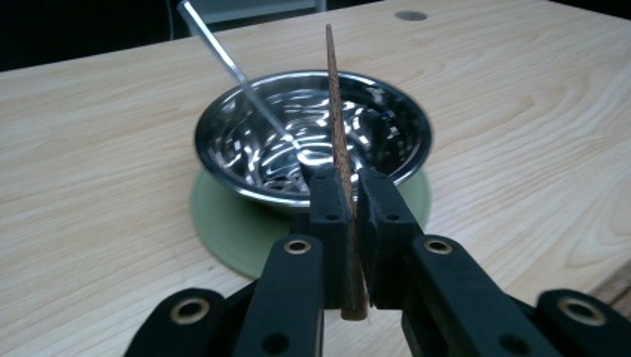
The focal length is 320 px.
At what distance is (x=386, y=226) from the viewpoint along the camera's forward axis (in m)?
0.076

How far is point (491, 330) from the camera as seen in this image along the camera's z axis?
0.163ft

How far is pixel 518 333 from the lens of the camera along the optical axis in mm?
49

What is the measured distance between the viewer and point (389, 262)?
0.078 m

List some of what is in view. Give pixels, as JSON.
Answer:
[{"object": "silver stick", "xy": [231, 67]}, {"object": "brown chopstick", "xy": [337, 127]}, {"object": "pale green coaster", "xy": [223, 223]}, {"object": "steel bowl", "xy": [313, 134]}]

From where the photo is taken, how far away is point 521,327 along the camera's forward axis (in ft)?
0.165

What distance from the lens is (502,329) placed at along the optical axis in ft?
0.164
